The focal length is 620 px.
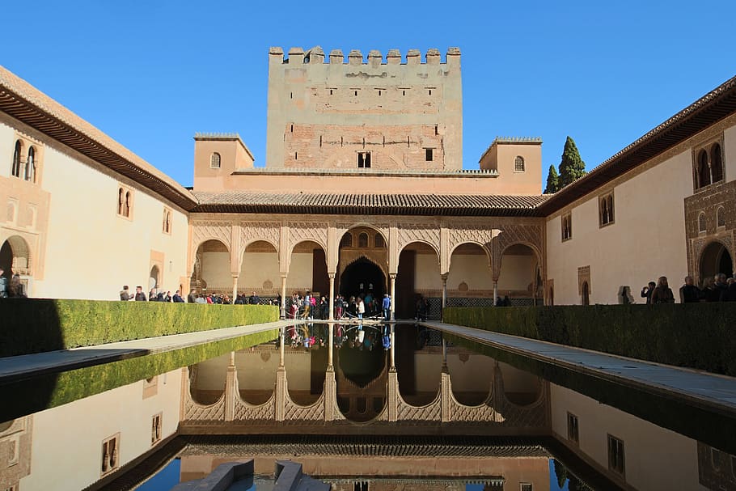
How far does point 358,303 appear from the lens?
23500 millimetres

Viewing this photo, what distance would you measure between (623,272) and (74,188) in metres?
12.5

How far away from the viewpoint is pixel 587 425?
13.3 ft

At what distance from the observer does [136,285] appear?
16453 mm

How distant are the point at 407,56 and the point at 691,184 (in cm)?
2147

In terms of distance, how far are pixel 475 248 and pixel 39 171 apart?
1591 centimetres

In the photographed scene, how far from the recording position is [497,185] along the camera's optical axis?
80.9 ft

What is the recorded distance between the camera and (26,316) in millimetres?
7641

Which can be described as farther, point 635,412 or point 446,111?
point 446,111

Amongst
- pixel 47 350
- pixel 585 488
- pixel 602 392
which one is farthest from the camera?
pixel 47 350

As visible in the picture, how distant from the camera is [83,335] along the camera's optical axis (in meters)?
8.99

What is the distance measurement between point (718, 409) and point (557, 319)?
6.34 m

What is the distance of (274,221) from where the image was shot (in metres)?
21.4

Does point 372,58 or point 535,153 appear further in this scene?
point 372,58

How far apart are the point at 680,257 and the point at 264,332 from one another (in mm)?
9297

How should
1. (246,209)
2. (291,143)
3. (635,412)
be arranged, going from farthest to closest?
(291,143) > (246,209) > (635,412)

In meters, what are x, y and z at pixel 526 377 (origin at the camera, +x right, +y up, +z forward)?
(1.69, -1.40, 6.63)

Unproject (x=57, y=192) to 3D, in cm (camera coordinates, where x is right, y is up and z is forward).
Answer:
(-617, 105, 1238)

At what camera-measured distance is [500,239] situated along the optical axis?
849 inches

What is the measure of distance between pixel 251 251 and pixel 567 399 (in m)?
19.5

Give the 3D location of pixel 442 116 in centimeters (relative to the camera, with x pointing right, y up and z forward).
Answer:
(363, 627, 3016)

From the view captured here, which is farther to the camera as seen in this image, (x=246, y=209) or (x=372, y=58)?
(x=372, y=58)

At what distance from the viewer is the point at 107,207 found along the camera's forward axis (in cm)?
1464
